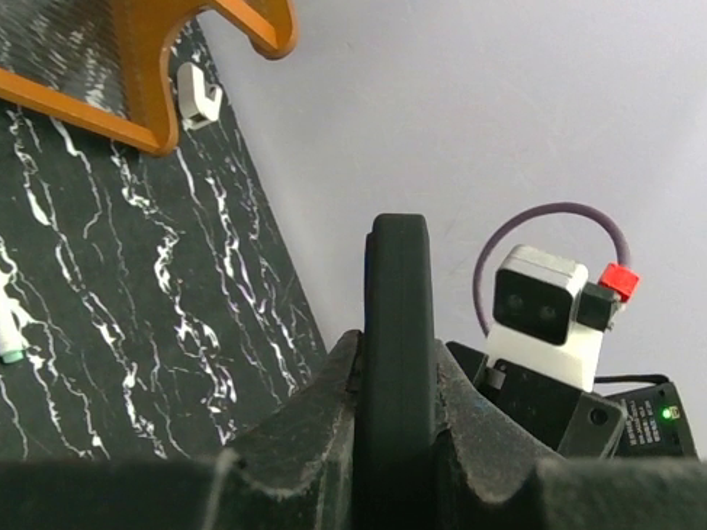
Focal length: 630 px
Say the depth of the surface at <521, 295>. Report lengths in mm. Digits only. 311
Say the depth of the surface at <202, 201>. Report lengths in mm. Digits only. 652
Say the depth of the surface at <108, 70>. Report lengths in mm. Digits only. 569
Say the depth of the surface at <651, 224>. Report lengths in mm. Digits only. 691
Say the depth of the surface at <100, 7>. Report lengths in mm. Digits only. 581
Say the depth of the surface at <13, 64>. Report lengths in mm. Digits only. 476
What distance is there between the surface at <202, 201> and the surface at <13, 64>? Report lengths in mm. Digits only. 216
